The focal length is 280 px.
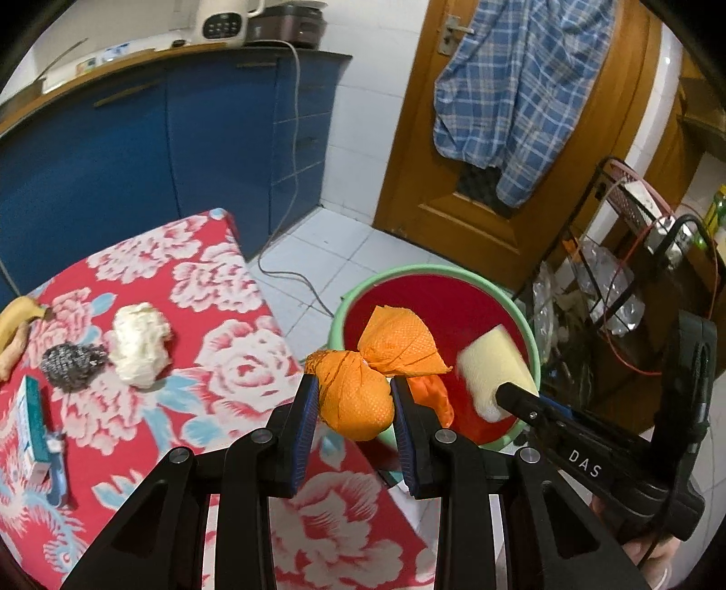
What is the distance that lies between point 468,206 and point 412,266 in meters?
0.863

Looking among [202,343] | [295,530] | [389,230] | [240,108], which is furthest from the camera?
[389,230]

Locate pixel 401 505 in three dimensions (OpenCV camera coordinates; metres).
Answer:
(0.116, 0.507, 0.594)

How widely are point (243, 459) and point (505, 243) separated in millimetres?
1244

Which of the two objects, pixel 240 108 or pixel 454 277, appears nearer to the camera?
pixel 454 277

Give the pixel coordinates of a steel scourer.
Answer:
[73,363]

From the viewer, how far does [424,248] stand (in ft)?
4.183

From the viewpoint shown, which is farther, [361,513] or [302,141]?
[302,141]

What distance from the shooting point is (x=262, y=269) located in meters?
1.029

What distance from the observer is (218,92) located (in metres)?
0.473

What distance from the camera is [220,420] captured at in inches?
6.97

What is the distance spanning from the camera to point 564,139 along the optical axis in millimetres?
600

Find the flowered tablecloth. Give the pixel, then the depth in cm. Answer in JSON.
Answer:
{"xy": [227, 354], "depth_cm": 21.2}

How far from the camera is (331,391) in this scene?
0.114 m

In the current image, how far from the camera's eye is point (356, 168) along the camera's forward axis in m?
1.150

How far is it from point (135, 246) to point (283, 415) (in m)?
0.341

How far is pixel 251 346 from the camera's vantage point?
0.222m

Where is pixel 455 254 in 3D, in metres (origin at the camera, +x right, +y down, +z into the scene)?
(0.452, -0.256, 1.214)

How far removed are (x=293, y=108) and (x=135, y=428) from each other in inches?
38.97
